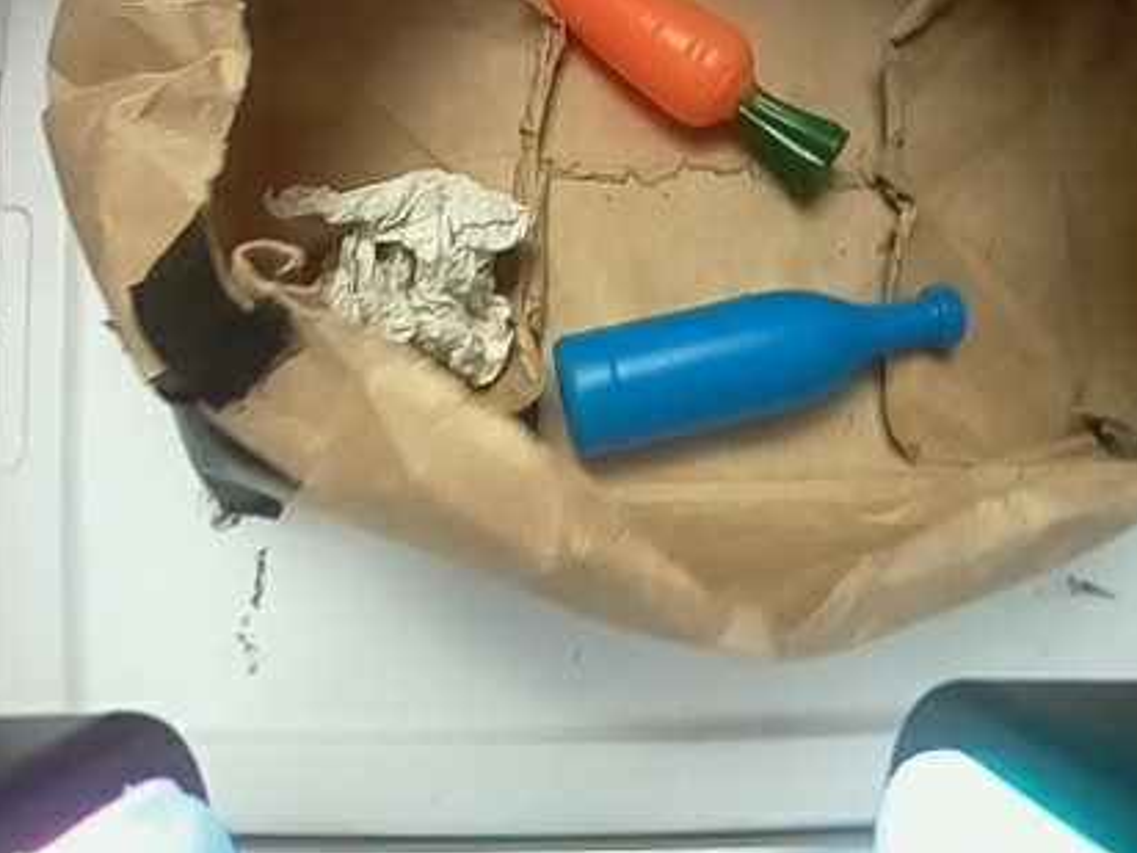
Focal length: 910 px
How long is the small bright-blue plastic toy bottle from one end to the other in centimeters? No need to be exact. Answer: 11
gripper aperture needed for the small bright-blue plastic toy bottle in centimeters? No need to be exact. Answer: 3
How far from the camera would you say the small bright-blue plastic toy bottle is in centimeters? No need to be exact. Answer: 24
